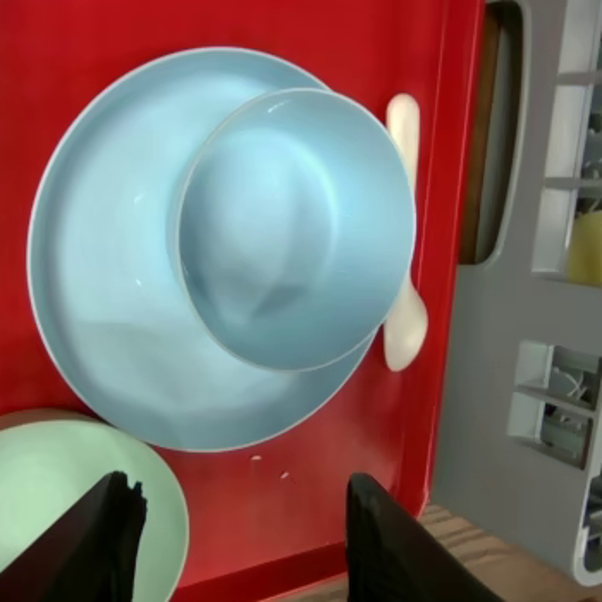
(1) The spoon at (408, 320), relative to the gripper: left side or right side?
Solution: right
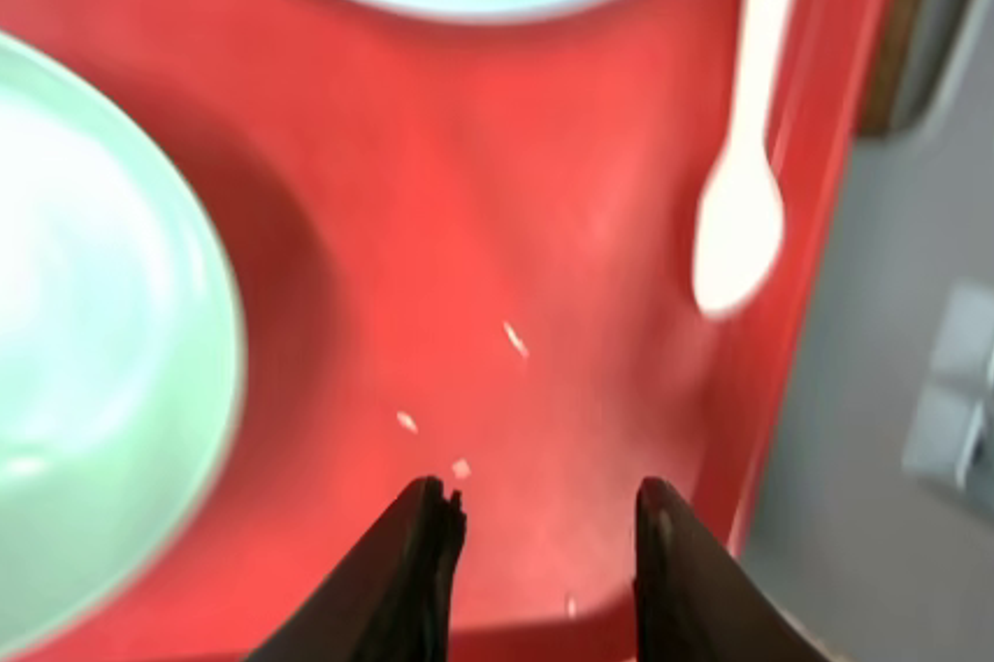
(2) The white spoon at (739, 228), relative to the gripper: left side or right side?
Solution: right
